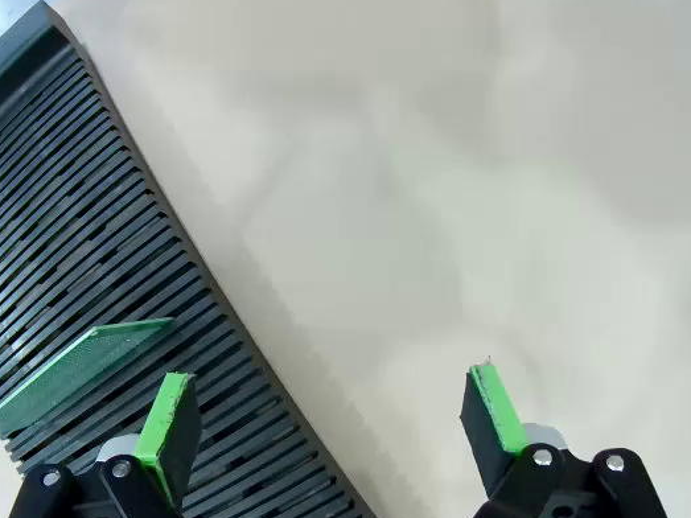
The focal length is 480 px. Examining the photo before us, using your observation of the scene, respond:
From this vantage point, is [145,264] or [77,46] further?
[77,46]

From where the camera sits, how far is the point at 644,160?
239 millimetres

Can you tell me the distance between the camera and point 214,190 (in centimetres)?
25.6

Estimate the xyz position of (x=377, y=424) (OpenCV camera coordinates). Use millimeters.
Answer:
(17, 86, 238)

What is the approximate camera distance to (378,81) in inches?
10.05

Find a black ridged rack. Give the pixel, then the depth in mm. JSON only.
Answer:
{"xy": [45, 214], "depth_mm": 242}

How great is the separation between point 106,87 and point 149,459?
0.844ft

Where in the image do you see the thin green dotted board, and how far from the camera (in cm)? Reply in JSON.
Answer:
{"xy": [64, 378], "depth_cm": 20.1}

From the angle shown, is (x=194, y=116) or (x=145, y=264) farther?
(x=194, y=116)

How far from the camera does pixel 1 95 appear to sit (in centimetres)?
24.5

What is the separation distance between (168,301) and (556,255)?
0.204 m

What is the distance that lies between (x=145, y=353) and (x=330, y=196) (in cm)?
12.8

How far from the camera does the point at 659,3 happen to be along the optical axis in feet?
0.809

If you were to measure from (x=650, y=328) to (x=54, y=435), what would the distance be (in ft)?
1.132

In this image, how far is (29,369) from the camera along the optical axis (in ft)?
0.766

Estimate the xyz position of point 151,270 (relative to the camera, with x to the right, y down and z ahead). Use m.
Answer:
(-0.100, 0.006, 0.233)

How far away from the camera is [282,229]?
251 millimetres

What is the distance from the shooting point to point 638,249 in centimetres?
23.5
